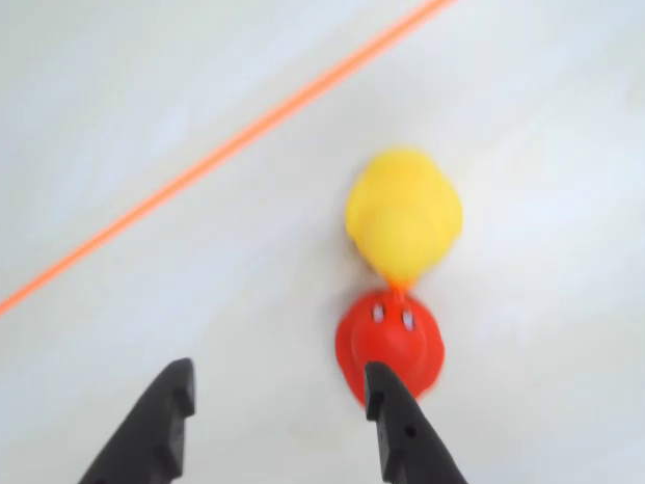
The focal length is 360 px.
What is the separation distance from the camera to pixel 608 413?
0.534 feet

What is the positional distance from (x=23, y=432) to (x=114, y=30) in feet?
0.684

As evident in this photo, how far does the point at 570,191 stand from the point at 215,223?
0.149 m

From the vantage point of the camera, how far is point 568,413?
0.165 metres

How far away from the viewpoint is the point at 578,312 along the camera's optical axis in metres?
0.161

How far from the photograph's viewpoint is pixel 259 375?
170mm

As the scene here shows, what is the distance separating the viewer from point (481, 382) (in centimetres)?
16.6

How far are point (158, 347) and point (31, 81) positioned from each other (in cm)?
13.4

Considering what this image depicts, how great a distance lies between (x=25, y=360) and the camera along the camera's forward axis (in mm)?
173

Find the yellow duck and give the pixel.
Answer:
[403, 213]

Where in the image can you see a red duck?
(390, 344)

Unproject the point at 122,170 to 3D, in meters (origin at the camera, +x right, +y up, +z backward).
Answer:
(-0.090, 0.032, -0.159)

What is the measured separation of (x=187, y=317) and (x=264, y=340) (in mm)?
39

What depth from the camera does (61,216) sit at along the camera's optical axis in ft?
0.535

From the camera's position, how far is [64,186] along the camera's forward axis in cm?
16.1

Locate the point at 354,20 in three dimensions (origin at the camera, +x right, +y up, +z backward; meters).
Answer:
(0.012, 0.085, -0.146)
